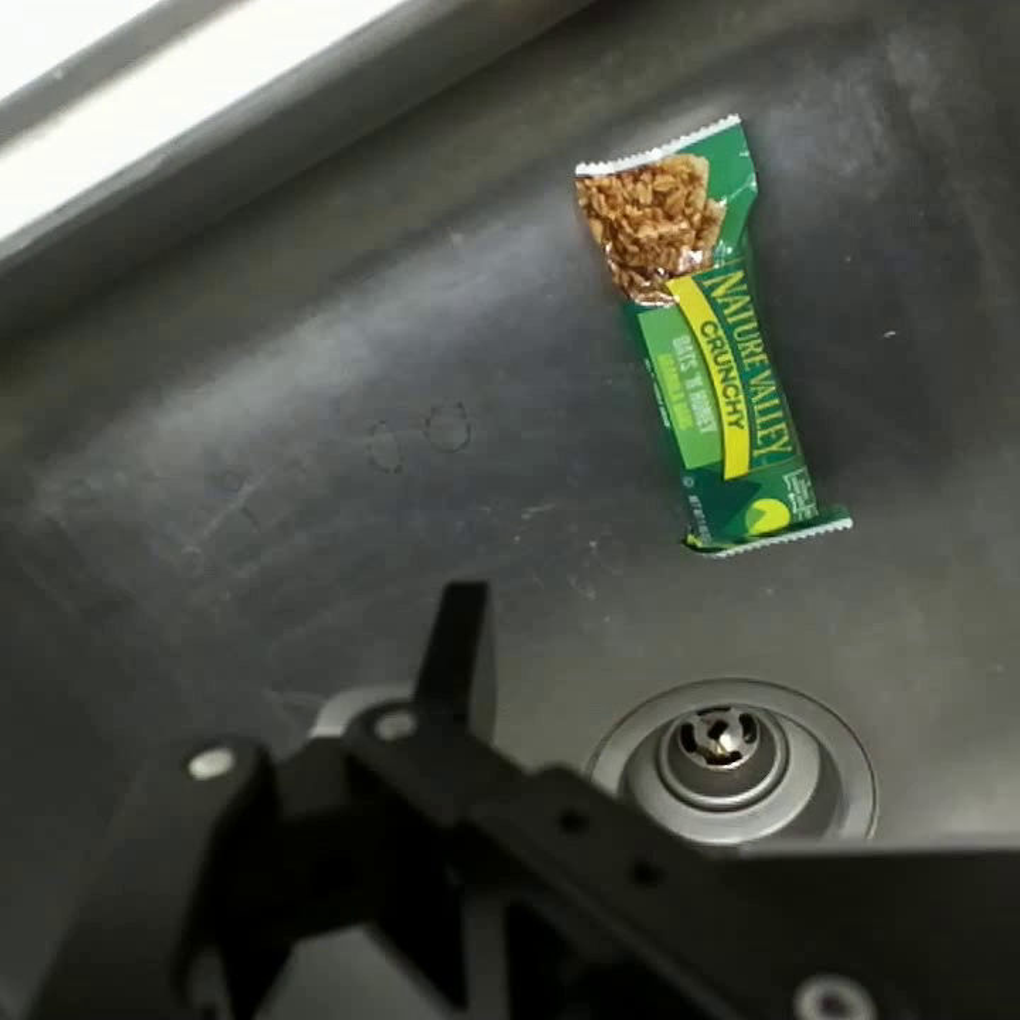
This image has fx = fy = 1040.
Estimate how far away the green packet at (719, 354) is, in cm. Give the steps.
Real size ≈ 13.7 cm
Opposite edges: (655, 149), (778, 543)
Apparent size = √((778 − 655)² + (543 − 149)²) = 413 px
Distance from the camera = focal length × real size / apparent size = 1040 × 13.7 / 413 = 34.5 cm
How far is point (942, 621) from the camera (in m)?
0.381
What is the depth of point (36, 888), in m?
0.317
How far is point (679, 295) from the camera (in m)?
0.322
